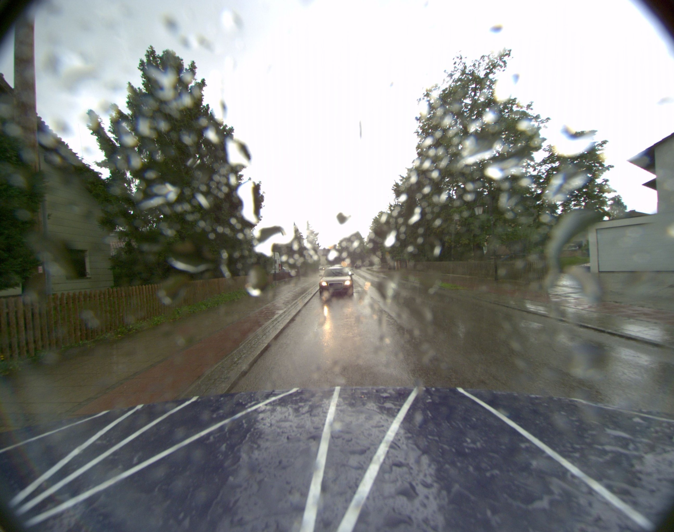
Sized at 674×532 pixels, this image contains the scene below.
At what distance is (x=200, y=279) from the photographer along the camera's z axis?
11.0 meters

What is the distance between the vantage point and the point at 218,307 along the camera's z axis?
9237mm

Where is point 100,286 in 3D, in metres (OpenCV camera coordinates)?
(-10.10, 0.76, 10.05)

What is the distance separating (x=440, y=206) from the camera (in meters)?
17.1

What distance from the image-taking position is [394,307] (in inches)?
352

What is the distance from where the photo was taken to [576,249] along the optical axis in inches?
1127

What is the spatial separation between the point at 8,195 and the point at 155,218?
23.2 feet

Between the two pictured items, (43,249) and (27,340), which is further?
(43,249)

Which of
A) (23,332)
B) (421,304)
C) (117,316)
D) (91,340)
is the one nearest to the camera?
(23,332)

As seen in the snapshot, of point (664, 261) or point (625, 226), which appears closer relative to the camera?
point (664, 261)

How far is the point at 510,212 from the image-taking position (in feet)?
53.8

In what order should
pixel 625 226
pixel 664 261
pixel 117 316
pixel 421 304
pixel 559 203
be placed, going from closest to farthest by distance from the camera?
pixel 117 316 < pixel 421 304 < pixel 664 261 < pixel 625 226 < pixel 559 203

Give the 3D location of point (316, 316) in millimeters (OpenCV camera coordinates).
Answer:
(-736, 1574, 7809)

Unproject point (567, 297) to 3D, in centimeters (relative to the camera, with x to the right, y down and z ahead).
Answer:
(794, 100, 821)

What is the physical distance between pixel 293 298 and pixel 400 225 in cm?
1662

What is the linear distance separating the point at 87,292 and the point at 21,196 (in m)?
8.06

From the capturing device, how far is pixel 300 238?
41.6 meters

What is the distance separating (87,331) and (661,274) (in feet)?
66.3

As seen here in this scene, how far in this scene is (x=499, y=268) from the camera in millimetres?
12882

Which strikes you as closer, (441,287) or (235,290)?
(235,290)

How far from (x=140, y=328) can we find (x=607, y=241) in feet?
64.4

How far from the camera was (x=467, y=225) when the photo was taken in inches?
647

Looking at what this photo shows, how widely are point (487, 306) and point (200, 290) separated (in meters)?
10.1
